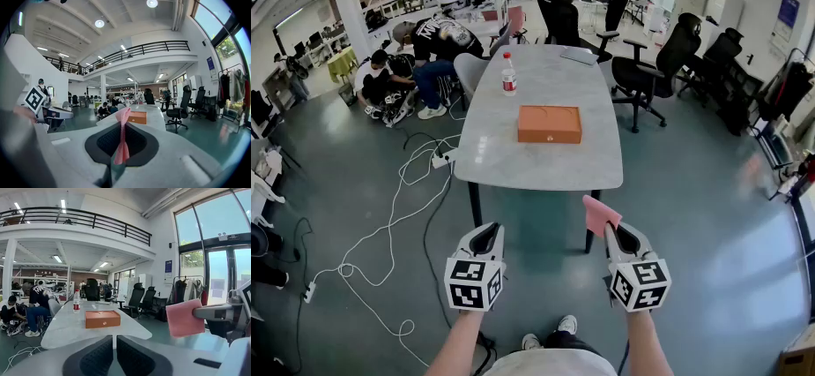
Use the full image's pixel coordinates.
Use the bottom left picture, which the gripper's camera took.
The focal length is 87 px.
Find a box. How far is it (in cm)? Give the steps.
Pixel: (102, 319)
Edges: (85, 319), (120, 319)
Span in pixels = 120 − 85 = 35 px
True span ≈ 23.6 cm
Depth = focal length × true span ÷ span in pixels = 87 × 23.6 ÷ 35 = 58.7 cm
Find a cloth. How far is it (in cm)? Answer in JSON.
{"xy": [185, 317], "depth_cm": 21.1}
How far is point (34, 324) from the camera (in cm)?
118.9
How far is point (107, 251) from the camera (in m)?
3.299
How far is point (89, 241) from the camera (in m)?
2.452
